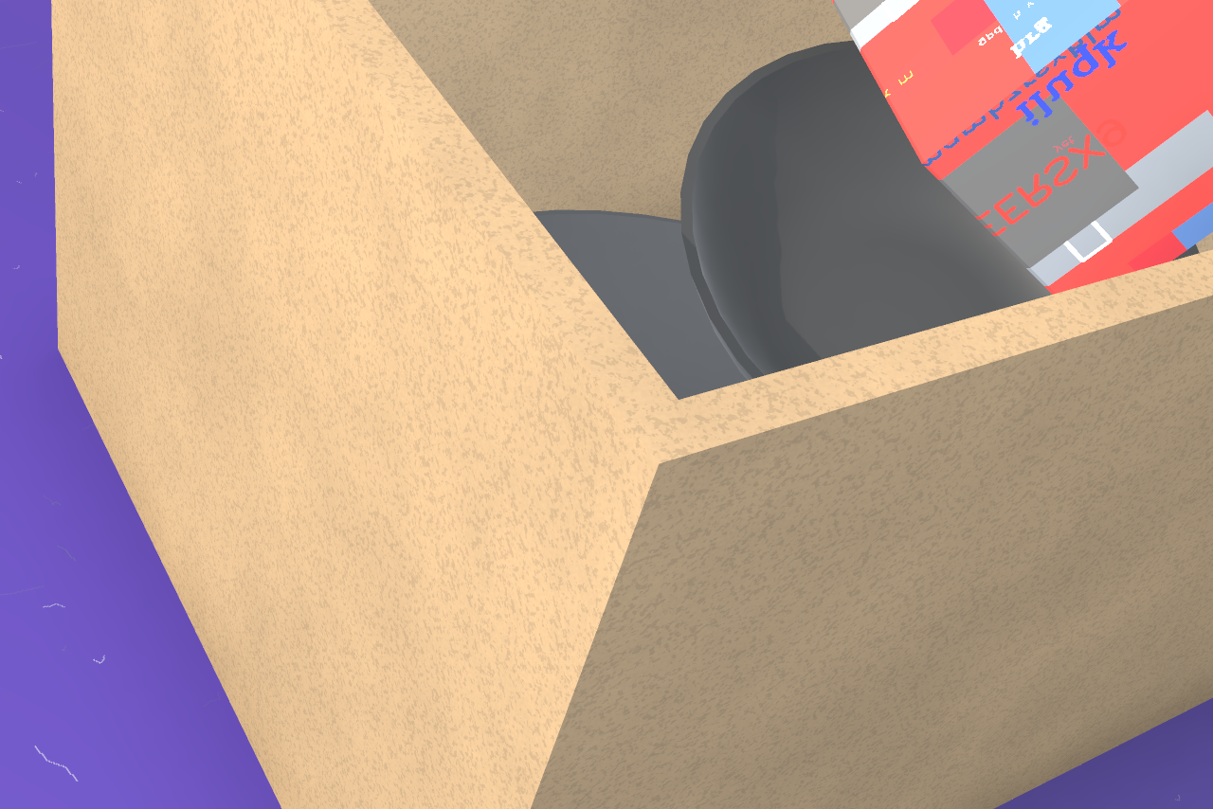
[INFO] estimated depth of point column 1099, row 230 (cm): 34.1
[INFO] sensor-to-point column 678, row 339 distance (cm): 51.5
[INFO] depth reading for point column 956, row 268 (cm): 45.0
